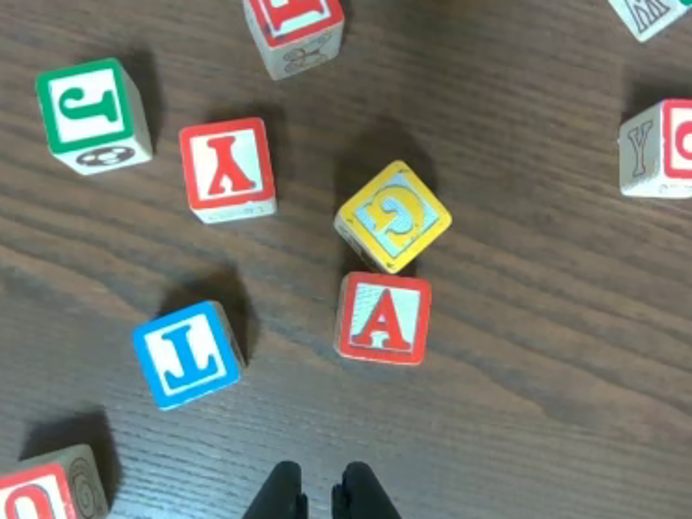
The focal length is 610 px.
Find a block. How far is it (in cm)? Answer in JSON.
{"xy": [92, 103], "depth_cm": 21.2}
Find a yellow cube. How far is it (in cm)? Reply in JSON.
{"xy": [393, 218], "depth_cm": 21.3}
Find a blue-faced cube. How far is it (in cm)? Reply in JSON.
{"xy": [186, 348], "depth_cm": 20.9}
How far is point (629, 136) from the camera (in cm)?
24.1
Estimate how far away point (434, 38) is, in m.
0.249
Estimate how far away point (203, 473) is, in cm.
23.7
